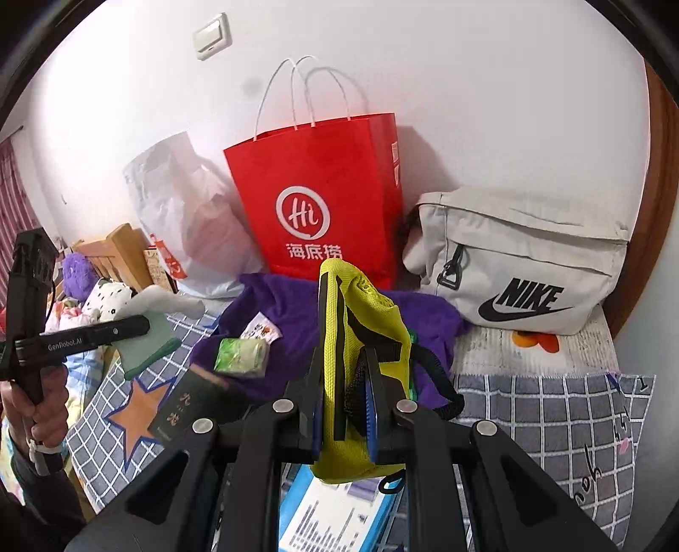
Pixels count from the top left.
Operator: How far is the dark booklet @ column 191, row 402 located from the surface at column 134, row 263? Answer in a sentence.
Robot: I'd say 83.3 centimeters.
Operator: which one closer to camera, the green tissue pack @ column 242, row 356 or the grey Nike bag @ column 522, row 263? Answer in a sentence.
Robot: That's the grey Nike bag.
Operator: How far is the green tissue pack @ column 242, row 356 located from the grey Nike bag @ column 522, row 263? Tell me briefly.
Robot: Best guess: 38.8 centimeters.
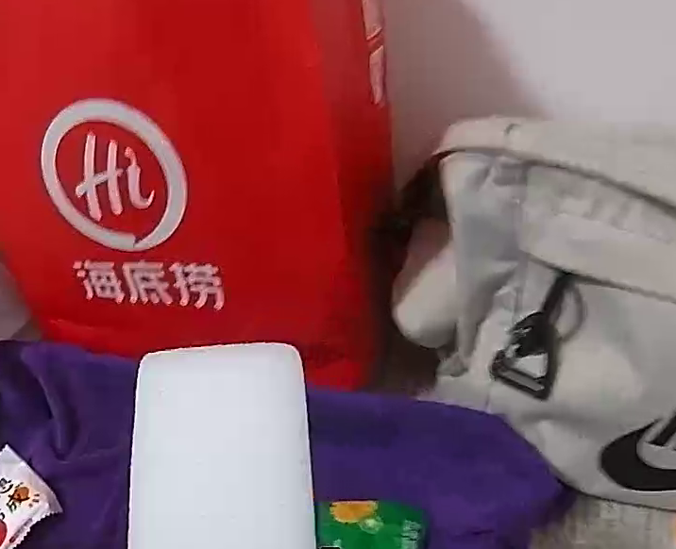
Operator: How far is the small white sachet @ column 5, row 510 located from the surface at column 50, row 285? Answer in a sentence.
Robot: I'd say 14.3 centimeters.
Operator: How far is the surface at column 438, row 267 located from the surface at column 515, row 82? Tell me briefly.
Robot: Best guess: 12.8 centimeters.
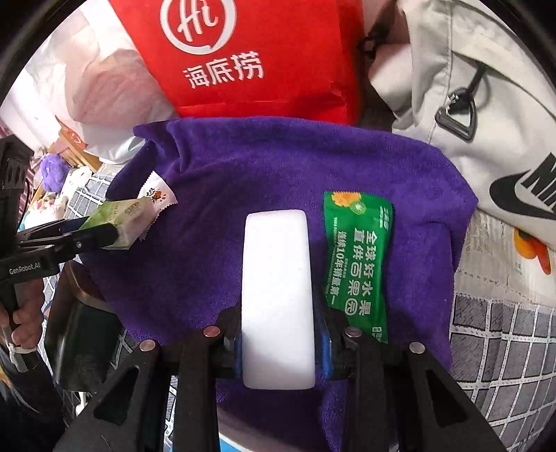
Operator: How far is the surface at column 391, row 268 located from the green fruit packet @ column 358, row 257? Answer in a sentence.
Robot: I'd say 2.4 centimeters.
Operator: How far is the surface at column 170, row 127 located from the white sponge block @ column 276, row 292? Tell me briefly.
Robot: Best guess: 25.5 centimeters.
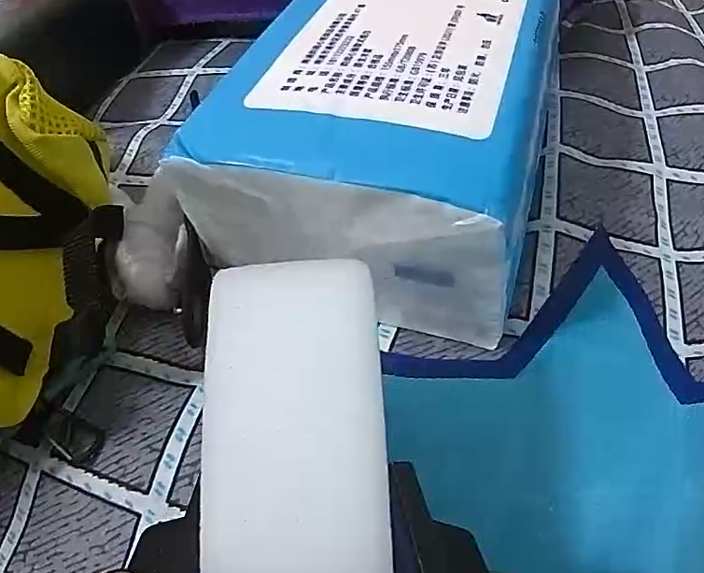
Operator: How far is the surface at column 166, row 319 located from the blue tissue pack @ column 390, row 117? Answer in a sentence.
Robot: I'd say 9.3 centimeters.
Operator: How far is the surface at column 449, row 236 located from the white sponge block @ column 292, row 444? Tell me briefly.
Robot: Best guess: 5.8 centimeters.
